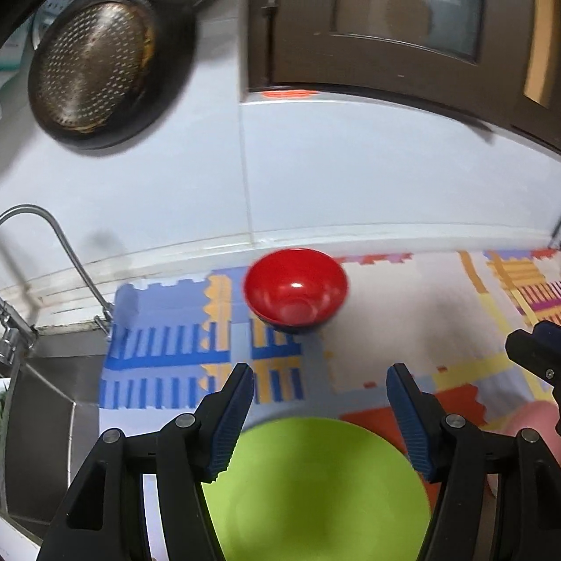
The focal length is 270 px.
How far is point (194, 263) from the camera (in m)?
0.36
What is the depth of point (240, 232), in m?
0.36
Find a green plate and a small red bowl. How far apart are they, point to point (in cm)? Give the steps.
Green plate: at (309, 493), depth: about 20.7 cm
Small red bowl: at (295, 289), depth: about 34.8 cm
Gap in the image plane: about 19.7 cm
Depth gap = 34.8 - 20.7 = 14.1 cm
Distance = sqrt(gap in the image plane^2 + depth gap^2) = sqrt(19.7^2 + 14.1^2) = 24.2 cm
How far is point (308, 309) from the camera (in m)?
0.34
